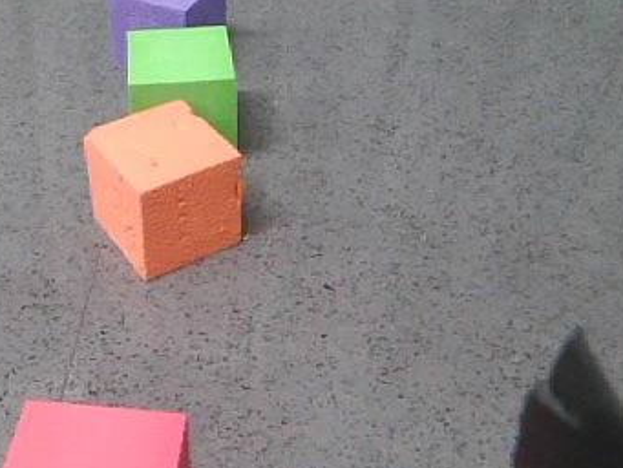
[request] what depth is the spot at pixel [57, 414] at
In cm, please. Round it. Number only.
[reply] 33
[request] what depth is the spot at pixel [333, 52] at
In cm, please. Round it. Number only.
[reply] 65
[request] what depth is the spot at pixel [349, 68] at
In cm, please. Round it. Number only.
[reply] 63
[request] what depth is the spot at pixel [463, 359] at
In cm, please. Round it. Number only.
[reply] 44
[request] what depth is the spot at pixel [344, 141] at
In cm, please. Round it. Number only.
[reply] 57
